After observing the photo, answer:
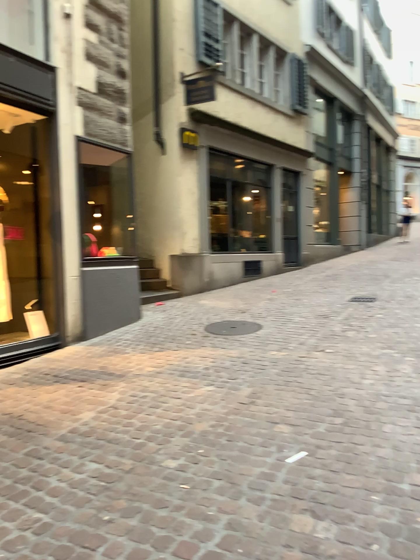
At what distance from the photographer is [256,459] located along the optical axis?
2.51 metres

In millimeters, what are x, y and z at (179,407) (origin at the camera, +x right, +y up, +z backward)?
(-212, -950, -3312)

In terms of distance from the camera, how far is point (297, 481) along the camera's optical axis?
227cm

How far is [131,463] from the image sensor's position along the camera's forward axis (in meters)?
2.56

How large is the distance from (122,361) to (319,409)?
212 centimetres

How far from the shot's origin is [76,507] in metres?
2.21

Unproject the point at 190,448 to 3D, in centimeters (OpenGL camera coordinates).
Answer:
(-11, -101, -269)

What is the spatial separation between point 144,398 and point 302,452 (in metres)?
1.40

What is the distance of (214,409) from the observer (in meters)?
3.24

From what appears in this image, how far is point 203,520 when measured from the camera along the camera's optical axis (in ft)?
6.68

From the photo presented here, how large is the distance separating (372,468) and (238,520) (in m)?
0.76

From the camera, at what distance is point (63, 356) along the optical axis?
188 inches

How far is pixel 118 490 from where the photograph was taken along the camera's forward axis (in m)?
2.32

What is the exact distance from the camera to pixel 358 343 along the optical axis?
14.8ft

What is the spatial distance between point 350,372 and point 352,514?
1.84 meters

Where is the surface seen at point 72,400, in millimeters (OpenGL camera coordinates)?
(-1049, -969, -3553)
